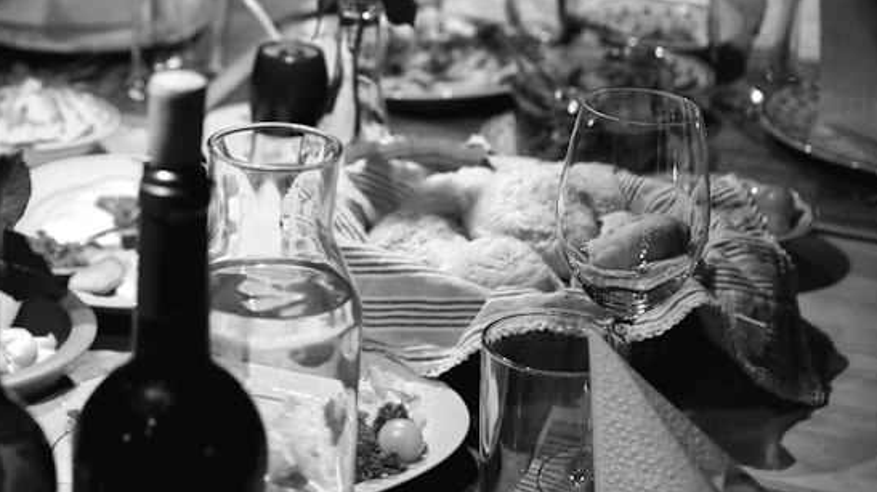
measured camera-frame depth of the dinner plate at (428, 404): 140.0 centimeters.
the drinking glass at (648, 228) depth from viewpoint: 133.4 centimeters.
